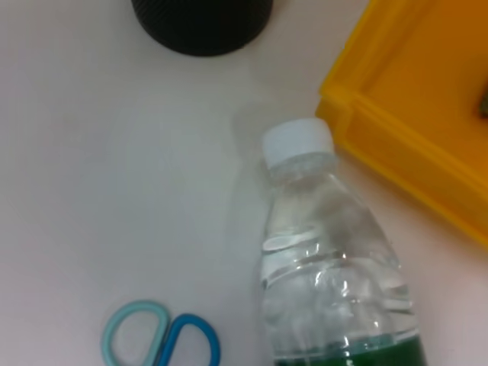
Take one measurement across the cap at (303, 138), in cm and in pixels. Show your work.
Real size ≈ 3.0 cm
Edge pixels: (263, 148), (330, 133)
Apparent size = sqrt((330 - 263)^2 + (148 - 133)^2) = 69 px
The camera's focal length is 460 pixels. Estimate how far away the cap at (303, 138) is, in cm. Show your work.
Distance from the camera = focal length * real size / apparent size = 460 * 3.0 / 69 = 20.0 cm
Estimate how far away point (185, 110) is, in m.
0.245
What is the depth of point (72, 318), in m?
0.213
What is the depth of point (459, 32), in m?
0.268
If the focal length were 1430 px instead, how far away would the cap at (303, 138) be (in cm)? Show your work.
Distance from the camera = focal length * real size / apparent size = 1430 * 3.0 / 69 = 62.2 cm
